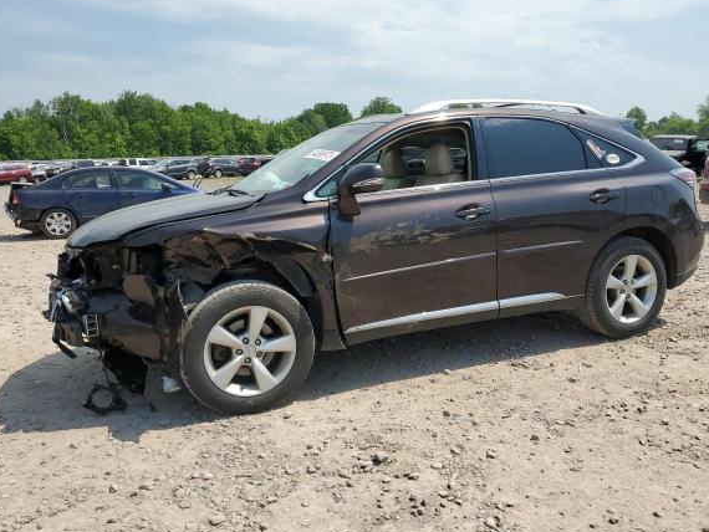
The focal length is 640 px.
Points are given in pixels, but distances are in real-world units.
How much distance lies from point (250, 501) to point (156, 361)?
123 cm

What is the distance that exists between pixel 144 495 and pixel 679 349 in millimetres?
3886

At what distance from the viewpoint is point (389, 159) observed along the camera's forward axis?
504 cm

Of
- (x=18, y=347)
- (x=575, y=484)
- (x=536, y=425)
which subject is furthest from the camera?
(x=18, y=347)

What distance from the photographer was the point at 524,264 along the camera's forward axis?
4569 millimetres

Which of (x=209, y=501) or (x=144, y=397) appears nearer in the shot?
(x=209, y=501)

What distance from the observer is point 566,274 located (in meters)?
4.75

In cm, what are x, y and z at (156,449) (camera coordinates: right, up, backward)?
(-109, -101, -356)

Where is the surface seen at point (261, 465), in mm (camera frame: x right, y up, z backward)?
(-478, -1032, -3339)

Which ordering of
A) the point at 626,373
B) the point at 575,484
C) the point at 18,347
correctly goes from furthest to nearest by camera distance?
1. the point at 18,347
2. the point at 626,373
3. the point at 575,484

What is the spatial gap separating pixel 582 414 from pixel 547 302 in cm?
112

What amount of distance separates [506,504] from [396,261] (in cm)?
175

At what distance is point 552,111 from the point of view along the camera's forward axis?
504cm

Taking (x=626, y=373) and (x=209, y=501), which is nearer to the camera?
(x=209, y=501)

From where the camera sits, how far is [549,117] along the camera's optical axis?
4.92 meters

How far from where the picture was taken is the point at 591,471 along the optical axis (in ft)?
10.2

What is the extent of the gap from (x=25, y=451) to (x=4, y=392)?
1.06 metres

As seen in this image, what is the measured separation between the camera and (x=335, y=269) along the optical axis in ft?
13.3

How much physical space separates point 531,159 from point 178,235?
2.59 m

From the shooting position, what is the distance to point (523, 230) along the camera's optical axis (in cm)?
453

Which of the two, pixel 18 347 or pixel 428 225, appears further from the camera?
pixel 18 347

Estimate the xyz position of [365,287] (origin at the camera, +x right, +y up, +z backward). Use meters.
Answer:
(0.07, -0.14, -4.12)

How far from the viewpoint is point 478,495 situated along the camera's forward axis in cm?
296
